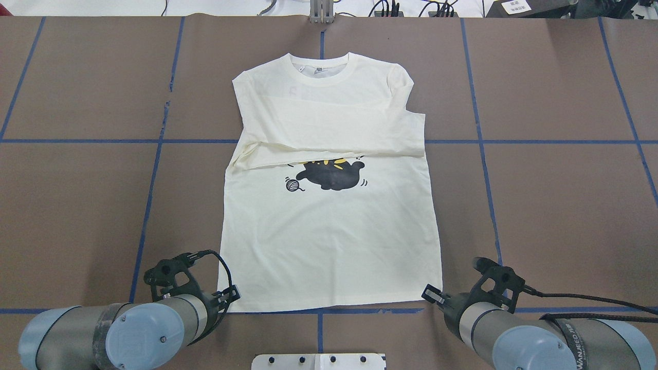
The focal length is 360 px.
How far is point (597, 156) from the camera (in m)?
0.90
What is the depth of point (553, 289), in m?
0.79
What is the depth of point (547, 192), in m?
0.86
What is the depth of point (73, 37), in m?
1.01
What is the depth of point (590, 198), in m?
0.85
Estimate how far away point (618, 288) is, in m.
0.79
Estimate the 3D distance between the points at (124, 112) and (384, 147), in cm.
67.4
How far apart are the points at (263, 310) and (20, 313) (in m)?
0.50
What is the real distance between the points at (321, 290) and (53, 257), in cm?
59.3
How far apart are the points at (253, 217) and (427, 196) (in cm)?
40.9
